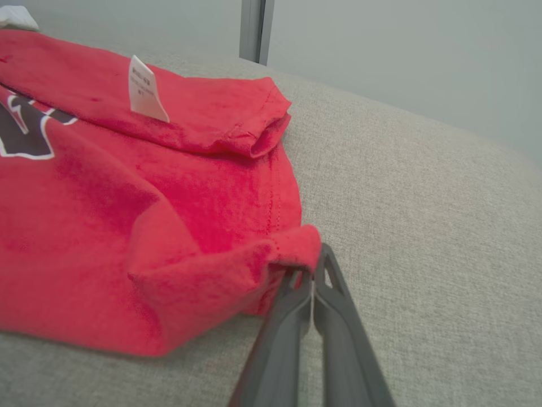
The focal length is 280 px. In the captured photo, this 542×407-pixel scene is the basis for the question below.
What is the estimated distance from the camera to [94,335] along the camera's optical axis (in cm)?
9.9

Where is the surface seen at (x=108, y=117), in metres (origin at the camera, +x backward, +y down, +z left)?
(-0.175, -0.049, 0.093)

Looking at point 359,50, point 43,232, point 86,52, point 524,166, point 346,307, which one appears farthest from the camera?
point 359,50

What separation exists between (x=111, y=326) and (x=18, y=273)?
0.04 meters

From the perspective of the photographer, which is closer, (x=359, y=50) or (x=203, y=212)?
(x=203, y=212)

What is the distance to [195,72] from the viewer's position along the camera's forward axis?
270mm

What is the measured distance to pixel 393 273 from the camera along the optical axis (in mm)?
135

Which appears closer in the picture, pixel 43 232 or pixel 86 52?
pixel 43 232

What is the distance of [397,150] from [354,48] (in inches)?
17.81

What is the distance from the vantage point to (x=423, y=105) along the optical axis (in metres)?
0.61

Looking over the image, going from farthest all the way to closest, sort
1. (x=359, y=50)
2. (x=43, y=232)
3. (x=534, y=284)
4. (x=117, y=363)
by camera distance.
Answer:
(x=359, y=50), (x=534, y=284), (x=43, y=232), (x=117, y=363)

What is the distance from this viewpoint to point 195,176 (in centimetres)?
15.0

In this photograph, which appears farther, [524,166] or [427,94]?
[427,94]

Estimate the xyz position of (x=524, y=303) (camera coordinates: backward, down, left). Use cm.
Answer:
(-13.3, 5.5, -14.1)

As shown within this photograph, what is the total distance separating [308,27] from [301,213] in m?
0.58

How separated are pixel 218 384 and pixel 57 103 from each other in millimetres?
186

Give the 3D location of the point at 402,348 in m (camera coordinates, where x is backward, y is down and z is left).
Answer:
(-0.108, 0.062, -0.055)

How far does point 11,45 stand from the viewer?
0.721 feet

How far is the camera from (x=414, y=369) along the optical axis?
102 millimetres

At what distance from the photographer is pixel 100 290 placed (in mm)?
107

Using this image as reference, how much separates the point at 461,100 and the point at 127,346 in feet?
2.37

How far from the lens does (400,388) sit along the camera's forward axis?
0.10 m

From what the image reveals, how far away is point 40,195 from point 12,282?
4.3 centimetres
